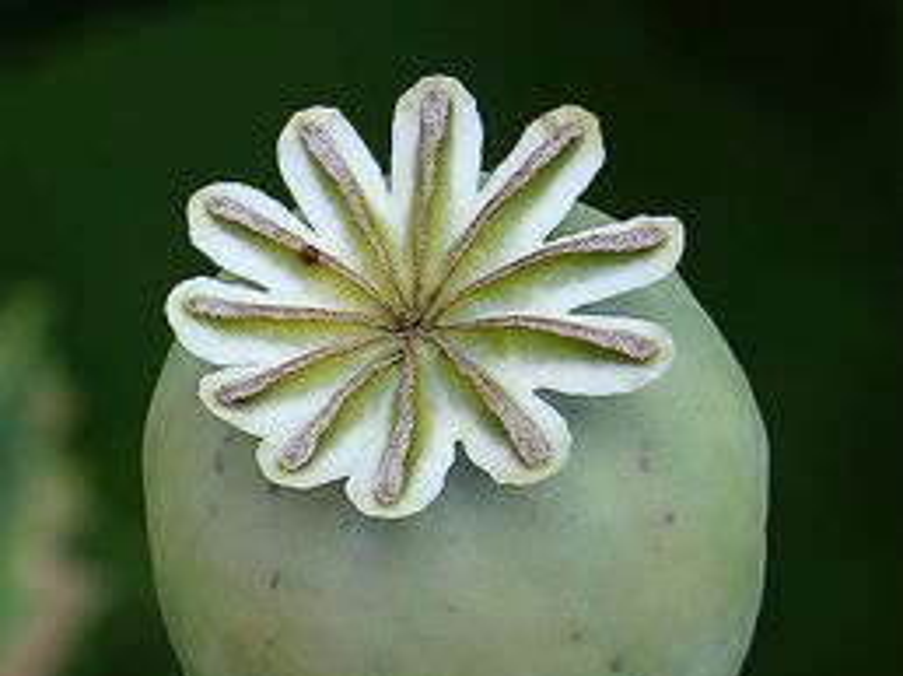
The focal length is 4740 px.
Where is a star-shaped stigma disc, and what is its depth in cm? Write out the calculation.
Position in the image: (418, 302)
Opposite edges: (183, 345), (680, 246)
Size in the image = √((680 − 183)² + (345 − 246)²) = 507 px
True size ≈ 3.1 cm
Depth = focal length × true size / size in the image = 4740 × 3.1 / 507 = 29.0 cm
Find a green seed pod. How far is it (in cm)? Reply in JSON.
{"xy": [418, 537], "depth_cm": 28.1}
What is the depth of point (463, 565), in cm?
28.1
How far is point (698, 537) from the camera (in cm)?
28.9
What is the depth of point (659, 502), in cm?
28.6
